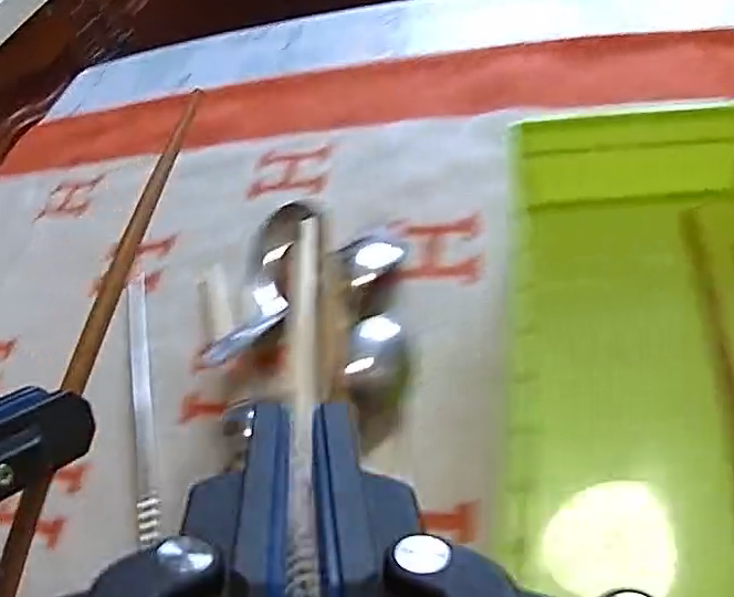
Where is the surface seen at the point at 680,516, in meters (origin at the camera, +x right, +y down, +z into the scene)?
(0.110, 0.077, 0.210)

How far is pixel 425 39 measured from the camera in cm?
47.1

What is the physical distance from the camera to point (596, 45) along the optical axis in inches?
16.04

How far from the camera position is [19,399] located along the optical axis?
162 mm

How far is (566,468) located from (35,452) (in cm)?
17.7

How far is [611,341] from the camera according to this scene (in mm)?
264

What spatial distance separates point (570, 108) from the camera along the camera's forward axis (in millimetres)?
371

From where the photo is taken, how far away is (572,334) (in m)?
0.271

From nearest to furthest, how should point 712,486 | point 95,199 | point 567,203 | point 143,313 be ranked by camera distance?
point 712,486 < point 567,203 < point 143,313 < point 95,199

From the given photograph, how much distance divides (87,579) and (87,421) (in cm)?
12.0

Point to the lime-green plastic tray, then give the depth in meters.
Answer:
[627,325], 0.266 meters

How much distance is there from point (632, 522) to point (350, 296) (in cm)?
15.6

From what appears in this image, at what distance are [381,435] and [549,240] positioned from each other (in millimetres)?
120

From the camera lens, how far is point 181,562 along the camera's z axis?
0.079 meters

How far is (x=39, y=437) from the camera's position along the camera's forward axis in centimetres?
14.9

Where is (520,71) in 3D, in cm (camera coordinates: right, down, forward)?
(10.0, -14.2, 40.7)

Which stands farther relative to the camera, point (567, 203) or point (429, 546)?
point (567, 203)
